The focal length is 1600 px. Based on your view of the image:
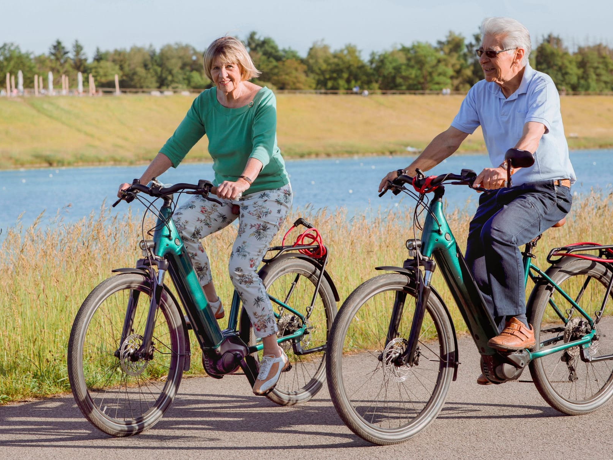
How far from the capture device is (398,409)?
8678 mm

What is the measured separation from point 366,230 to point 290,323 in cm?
1059

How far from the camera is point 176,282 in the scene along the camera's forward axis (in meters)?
8.15

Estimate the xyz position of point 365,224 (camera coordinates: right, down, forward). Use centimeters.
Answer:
(74, -7, 2022)

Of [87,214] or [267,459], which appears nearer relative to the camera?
[267,459]

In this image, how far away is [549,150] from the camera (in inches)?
328

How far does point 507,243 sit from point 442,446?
1.04m

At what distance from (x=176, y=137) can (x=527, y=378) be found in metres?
2.86

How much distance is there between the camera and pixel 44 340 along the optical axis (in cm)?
1126

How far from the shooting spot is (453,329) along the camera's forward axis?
8154mm

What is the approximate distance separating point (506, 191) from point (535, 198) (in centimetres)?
34

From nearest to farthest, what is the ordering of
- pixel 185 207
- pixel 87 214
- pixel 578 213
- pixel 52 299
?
pixel 185 207
pixel 52 299
pixel 578 213
pixel 87 214

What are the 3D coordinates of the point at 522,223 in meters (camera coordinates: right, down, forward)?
(1.08, -0.03, 8.00)

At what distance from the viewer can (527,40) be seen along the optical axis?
8379 mm

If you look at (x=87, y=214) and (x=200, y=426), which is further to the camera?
(x=87, y=214)

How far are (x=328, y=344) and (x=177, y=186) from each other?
109 cm

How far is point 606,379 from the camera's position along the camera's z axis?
9333 millimetres

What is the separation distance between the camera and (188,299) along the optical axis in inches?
322

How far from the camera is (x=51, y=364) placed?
10.6 meters

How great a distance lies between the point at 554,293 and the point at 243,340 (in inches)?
68.2

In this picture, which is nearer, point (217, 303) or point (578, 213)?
point (217, 303)

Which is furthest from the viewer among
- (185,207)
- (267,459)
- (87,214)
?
(87,214)

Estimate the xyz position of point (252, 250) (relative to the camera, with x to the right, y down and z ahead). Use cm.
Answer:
(-29, 11, 851)
